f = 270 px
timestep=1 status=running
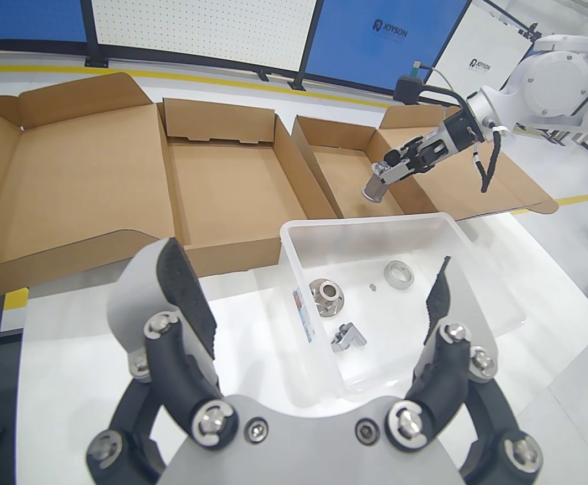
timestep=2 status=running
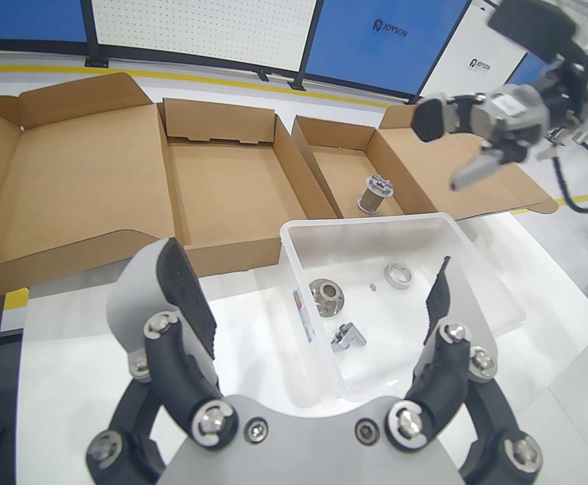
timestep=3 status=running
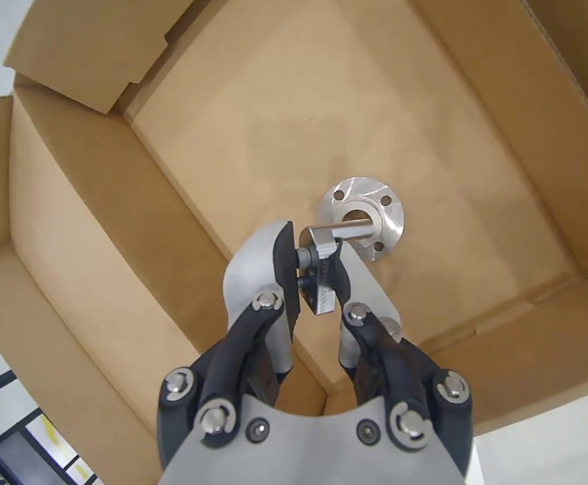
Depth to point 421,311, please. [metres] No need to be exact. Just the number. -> 0.18
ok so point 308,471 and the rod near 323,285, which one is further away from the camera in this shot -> rod near 323,285
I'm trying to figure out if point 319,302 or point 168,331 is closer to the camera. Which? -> point 319,302
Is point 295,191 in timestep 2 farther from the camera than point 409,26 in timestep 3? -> Yes
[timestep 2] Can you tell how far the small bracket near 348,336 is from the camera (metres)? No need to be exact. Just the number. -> 0.34
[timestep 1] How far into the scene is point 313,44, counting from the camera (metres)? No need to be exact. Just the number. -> 1.80
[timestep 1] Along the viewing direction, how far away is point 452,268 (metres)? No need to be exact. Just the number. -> 0.10
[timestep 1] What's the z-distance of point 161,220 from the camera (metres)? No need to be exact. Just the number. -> 0.31
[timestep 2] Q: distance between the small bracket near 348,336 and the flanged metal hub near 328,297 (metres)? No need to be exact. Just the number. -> 0.06
